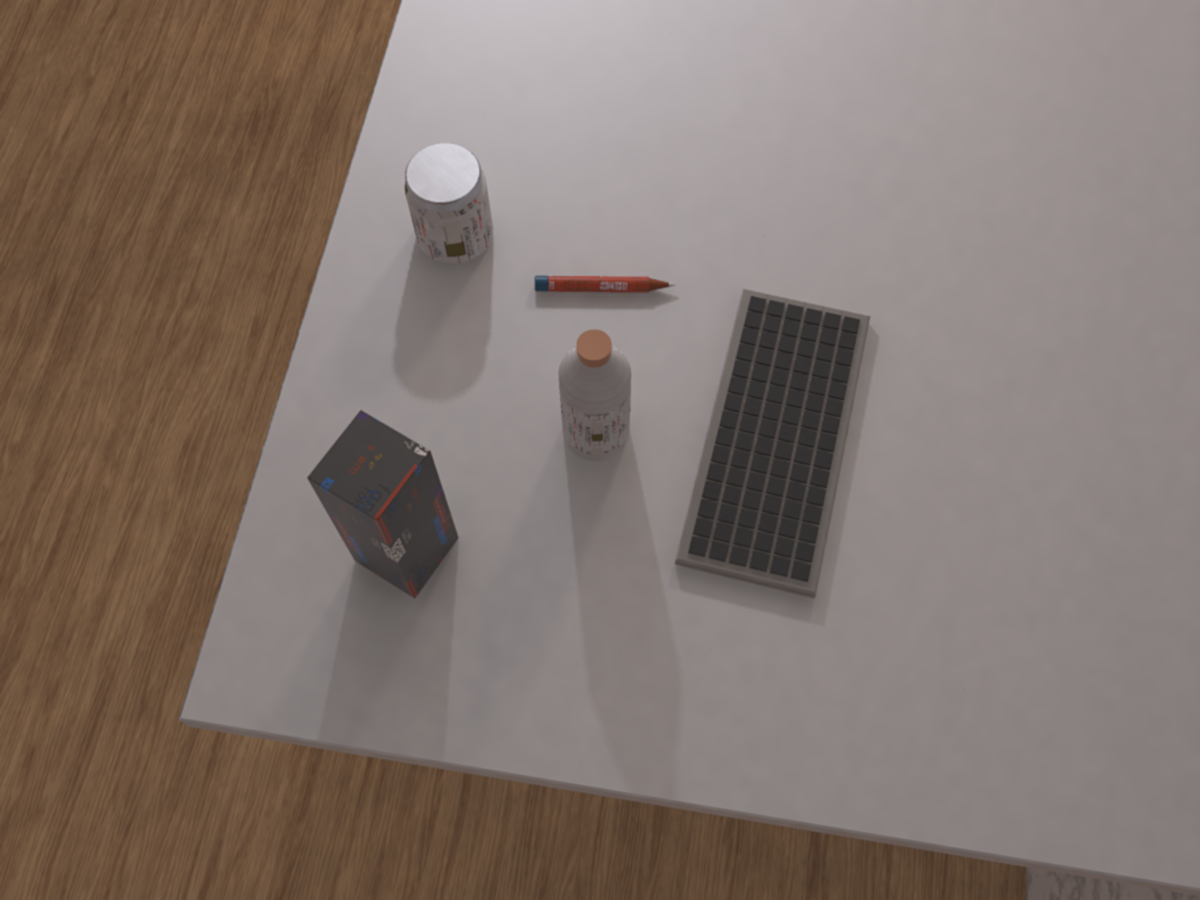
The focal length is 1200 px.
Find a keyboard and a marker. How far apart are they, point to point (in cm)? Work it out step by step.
Keyboard: pixel (775, 444), depth ≈ 114.3 cm
Marker: pixel (598, 284), depth ≈ 121.8 cm
Difference across the image ≈ 23.4 cm
Depth difference = 121.8 - 114.3 = 7.5 cm
Distance = √(difference across the image² + depth difference²) = √(23.4² + 7.5²) = 24.6 cm
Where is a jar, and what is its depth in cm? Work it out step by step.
Pixel: (448, 203)
Edge pixels: (438, 144), (458, 262)
Apparent size = √((458 - 438)² + (262 - 144)²) = 120 px
Physical size ≈ 11.8 cm
Depth = focal length × physical size / apparent size = 1200 × 11.8 / 120 = 118.0 cm
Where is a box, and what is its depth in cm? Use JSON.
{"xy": [386, 502], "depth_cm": 92.5}
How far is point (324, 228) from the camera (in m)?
2.287
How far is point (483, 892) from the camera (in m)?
1.786
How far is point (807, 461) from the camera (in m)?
1.132
